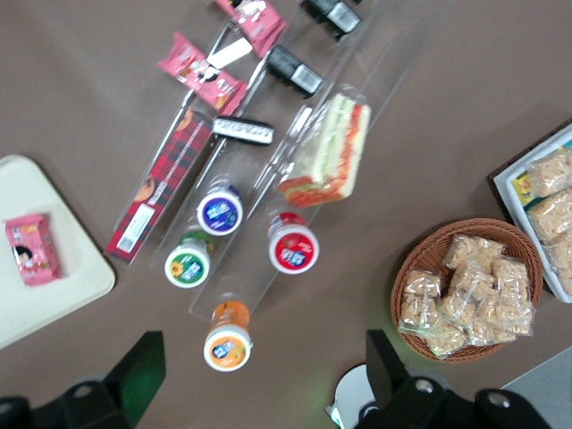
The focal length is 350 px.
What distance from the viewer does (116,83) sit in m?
0.532

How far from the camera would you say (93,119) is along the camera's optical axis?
0.542m

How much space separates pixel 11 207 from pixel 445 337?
78.1 centimetres

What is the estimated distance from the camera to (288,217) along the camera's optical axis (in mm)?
439

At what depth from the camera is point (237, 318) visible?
17.36 inches

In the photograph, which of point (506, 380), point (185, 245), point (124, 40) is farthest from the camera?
point (506, 380)

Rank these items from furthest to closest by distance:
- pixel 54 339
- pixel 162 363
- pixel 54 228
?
1. pixel 54 339
2. pixel 54 228
3. pixel 162 363

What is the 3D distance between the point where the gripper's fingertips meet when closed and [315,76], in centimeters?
35.7

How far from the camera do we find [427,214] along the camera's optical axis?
64.5 cm

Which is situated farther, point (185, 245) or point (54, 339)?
point (54, 339)

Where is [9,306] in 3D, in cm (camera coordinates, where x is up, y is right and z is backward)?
(-16.0, -49.1, -59.7)

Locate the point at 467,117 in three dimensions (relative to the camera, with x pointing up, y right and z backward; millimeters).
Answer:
(173, 316, -607)

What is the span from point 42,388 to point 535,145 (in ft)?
3.382

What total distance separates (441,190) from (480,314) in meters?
0.232

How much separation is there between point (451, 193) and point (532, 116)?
197 mm

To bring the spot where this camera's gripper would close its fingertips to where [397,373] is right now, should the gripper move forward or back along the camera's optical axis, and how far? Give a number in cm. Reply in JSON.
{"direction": "back", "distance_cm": 5.0}

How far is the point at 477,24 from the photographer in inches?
22.38

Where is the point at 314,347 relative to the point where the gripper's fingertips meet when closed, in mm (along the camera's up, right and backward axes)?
(-211, 58, -532)

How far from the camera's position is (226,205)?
42.5 cm

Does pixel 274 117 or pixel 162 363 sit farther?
pixel 274 117

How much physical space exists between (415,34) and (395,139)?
0.172 meters

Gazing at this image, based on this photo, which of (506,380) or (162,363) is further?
(506,380)

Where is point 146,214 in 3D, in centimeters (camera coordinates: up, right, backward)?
(0.1, -19.9, -47.5)

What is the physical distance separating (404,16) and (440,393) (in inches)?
23.97

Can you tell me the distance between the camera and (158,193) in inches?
18.50

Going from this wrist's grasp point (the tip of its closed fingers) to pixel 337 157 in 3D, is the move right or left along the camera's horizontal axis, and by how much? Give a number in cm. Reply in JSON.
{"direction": "right", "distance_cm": 6.0}

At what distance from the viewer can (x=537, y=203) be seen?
622 millimetres
